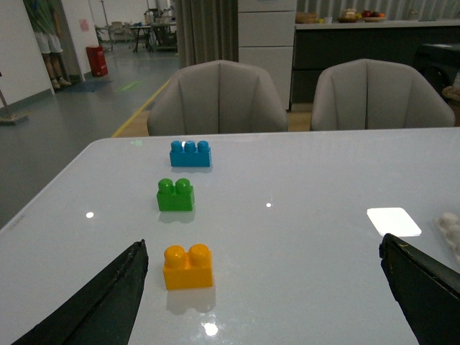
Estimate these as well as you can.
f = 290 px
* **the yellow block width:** 6.5 centimetres
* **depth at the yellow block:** 37.4 centimetres
